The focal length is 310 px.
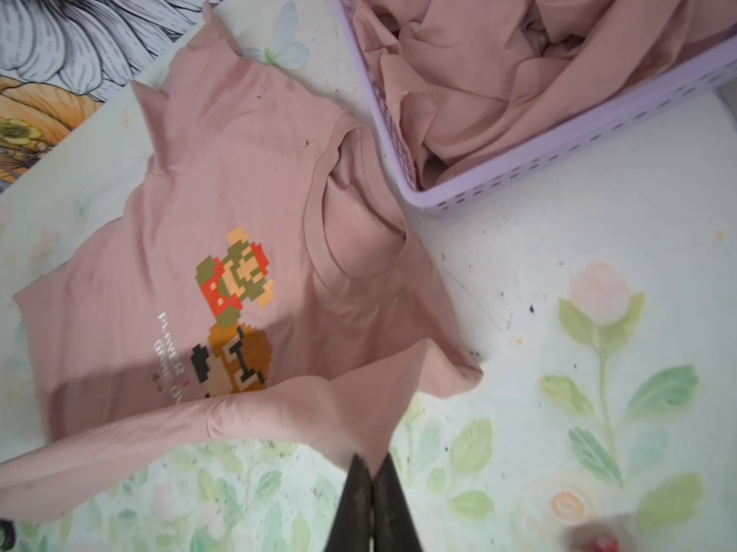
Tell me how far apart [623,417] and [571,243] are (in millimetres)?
131

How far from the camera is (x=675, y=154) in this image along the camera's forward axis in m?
0.237

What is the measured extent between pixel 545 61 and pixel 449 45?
8.3cm

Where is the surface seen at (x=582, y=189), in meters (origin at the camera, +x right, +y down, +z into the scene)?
(0.175, -0.065, 0.255)

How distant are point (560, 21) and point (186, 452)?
1.724 ft

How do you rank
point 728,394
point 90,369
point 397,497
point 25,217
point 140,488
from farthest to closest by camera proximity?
point 25,217, point 90,369, point 140,488, point 728,394, point 397,497

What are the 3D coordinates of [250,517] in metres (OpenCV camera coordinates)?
(-0.131, 0.251, 0.331)

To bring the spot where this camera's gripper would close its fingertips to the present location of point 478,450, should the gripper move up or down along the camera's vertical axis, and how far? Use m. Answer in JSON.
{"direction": "down", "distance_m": 0.087}

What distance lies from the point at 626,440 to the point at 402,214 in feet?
0.814

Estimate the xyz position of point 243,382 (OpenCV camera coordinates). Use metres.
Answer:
(-0.142, 0.114, 0.348)

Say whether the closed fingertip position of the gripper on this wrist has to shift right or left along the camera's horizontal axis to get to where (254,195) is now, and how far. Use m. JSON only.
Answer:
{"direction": "left", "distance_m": 0.135}

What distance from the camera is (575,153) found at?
0.852 feet

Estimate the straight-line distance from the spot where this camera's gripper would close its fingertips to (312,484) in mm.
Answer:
270

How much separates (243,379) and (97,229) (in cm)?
33.7

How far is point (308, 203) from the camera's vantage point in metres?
0.345

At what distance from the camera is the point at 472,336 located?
0.272m

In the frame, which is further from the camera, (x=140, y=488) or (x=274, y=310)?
(x=140, y=488)

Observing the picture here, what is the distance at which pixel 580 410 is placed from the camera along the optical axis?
0.785 ft

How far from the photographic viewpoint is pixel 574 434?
239mm

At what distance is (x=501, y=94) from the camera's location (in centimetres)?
25.4

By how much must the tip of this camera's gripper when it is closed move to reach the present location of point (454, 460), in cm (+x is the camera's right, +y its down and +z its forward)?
(7.7, 9.9, 17.5)

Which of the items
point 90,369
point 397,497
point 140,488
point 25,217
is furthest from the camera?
point 25,217

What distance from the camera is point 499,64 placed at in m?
0.244

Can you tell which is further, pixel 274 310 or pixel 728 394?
pixel 274 310

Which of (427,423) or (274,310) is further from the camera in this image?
(274,310)

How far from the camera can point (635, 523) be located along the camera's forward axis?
219 millimetres

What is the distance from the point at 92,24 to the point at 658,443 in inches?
28.68
